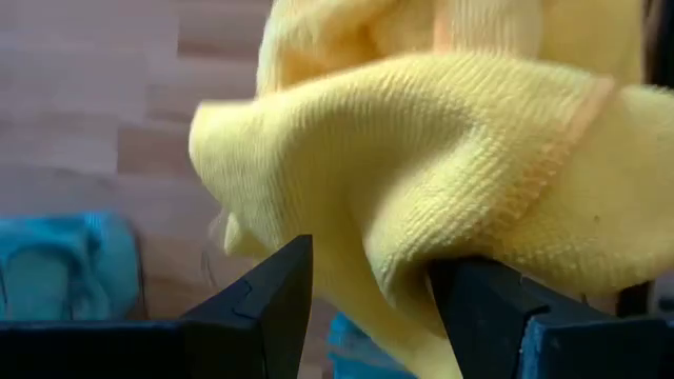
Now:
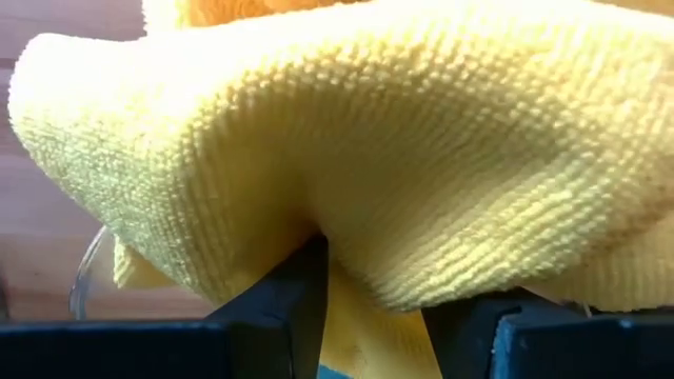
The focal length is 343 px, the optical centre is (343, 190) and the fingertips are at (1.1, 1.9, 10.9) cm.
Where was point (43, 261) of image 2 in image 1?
[168, 254]
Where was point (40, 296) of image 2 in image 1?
[163, 280]
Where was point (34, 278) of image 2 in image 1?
[160, 267]
